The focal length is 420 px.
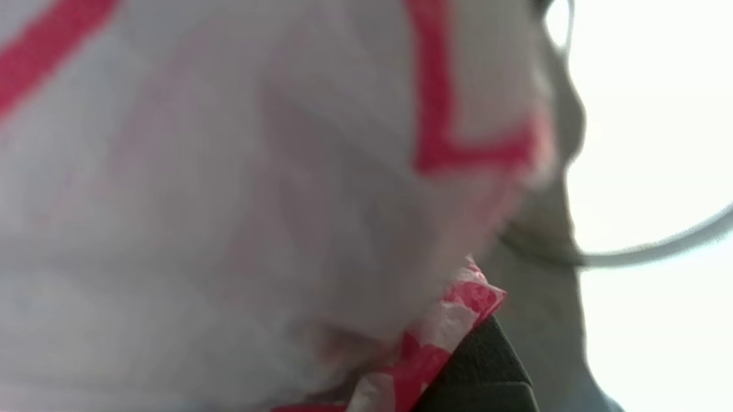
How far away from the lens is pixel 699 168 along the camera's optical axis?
1.054 feet

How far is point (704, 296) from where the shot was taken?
383mm

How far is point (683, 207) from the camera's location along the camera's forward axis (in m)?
0.338

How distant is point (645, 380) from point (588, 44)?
36.4 centimetres

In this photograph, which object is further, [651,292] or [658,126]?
[651,292]

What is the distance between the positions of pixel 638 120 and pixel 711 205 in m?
0.104

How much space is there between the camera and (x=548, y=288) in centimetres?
38.7

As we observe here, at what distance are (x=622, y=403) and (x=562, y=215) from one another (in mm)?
269

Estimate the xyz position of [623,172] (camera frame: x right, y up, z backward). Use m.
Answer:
(0.198, 0.026, -0.325)

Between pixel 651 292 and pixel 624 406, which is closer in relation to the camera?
pixel 651 292

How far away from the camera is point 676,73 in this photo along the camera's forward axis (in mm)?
287

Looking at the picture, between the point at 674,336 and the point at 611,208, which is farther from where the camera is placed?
the point at 674,336

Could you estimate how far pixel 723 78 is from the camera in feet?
0.942

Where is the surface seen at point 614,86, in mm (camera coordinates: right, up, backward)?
(173, 84, -293)

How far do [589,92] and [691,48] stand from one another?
0.215 feet

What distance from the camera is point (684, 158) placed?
318 millimetres

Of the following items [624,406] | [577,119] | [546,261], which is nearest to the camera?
[577,119]

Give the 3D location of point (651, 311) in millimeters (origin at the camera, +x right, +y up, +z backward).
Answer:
(266, -99, -395)

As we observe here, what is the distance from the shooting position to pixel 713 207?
1.105 feet

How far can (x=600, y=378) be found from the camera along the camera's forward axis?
0.445m

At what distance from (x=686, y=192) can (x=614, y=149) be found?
0.074 metres

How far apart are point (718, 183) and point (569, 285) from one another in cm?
13.9

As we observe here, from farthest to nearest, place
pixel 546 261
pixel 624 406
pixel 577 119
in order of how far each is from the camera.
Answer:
pixel 624 406 → pixel 546 261 → pixel 577 119
